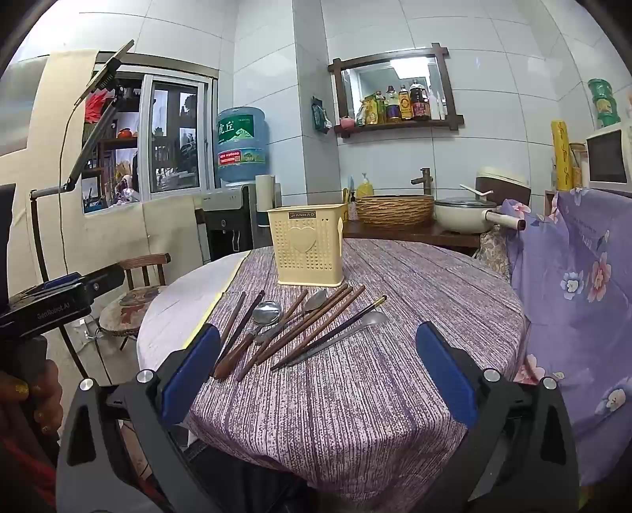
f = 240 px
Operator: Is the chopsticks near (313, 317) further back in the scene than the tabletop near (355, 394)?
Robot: Yes
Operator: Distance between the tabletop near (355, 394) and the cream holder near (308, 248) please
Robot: 29.9 centimetres
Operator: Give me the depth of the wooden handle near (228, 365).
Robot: 24.5 centimetres
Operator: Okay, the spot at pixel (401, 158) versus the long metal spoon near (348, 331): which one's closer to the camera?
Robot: The long metal spoon near (348, 331)
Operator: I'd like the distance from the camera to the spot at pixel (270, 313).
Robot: 34.2 centimetres
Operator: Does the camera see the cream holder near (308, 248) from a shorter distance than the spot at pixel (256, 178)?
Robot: Yes
